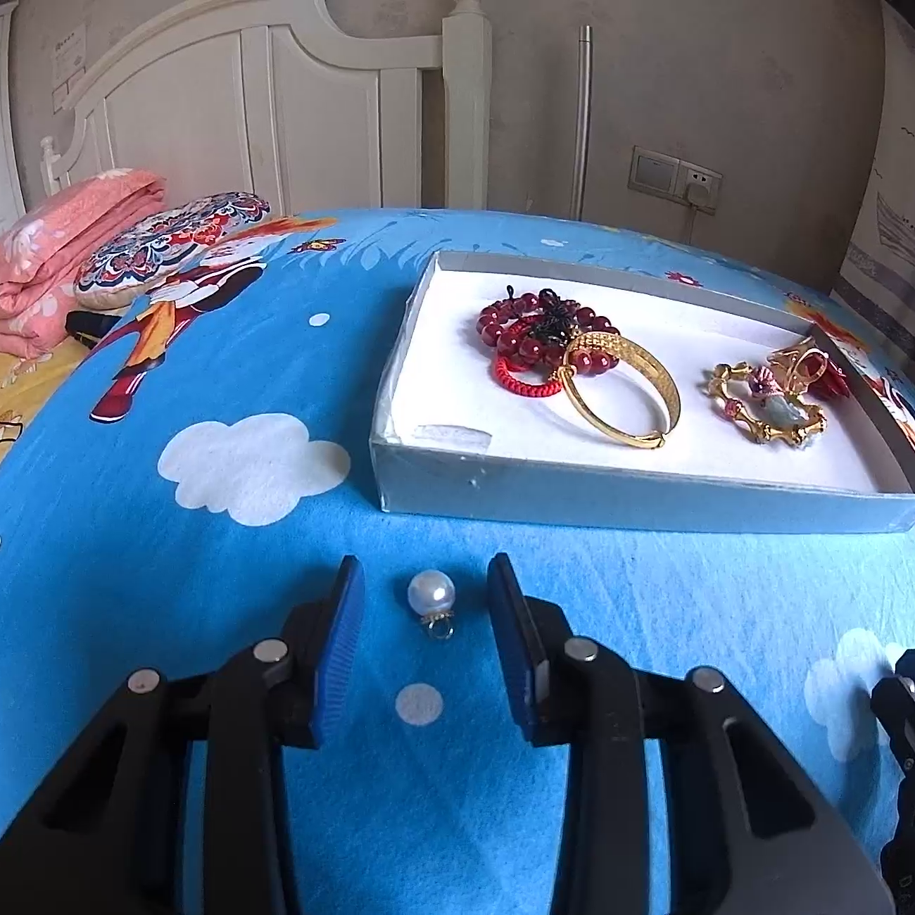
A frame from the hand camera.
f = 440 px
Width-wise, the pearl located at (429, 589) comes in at 0.013 meters.
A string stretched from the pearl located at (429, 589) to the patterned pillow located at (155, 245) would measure 0.653 meters.
